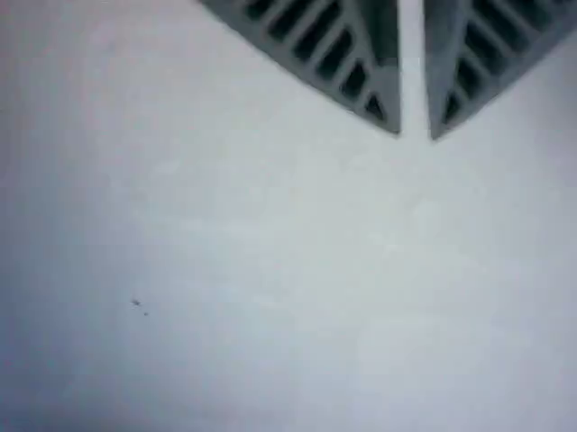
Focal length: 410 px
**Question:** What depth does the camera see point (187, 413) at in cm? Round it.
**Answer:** 17 centimetres

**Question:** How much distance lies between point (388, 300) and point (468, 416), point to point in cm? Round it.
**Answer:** 6 centimetres

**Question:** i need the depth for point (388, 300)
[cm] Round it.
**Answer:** 18 centimetres

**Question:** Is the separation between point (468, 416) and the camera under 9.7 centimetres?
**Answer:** No

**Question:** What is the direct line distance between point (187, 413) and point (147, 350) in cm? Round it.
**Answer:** 3 centimetres

